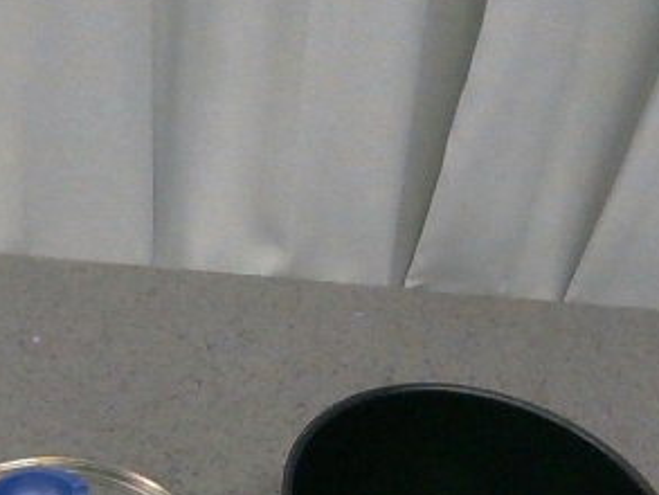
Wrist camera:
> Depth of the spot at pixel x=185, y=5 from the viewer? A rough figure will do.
That's 24 in.
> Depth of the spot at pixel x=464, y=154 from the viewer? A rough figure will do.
That's 26 in.
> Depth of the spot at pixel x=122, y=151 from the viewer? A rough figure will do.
That's 26 in.
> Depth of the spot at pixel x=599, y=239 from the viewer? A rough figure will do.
That's 28 in.
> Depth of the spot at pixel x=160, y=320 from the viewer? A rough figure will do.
That's 25 in.
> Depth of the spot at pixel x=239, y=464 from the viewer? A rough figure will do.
That's 20 in.
